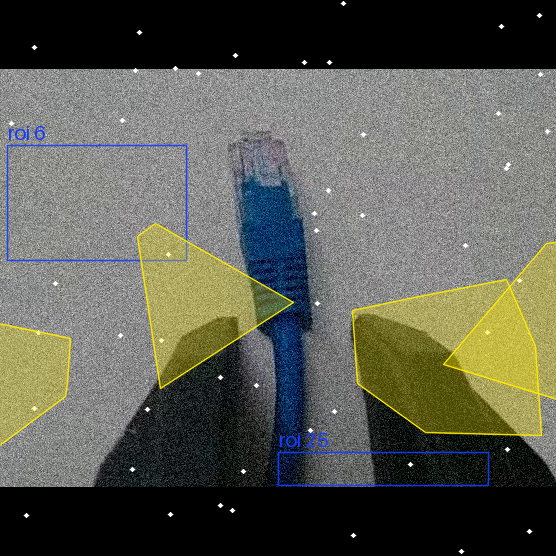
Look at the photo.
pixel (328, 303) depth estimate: 112 mm.
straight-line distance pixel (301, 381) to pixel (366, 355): 13 mm.
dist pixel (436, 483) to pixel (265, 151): 81 mm.
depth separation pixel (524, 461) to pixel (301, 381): 33 mm.
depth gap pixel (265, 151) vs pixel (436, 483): 62 mm.
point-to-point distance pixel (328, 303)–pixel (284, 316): 12 mm.
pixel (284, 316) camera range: 105 mm.
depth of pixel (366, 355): 92 mm.
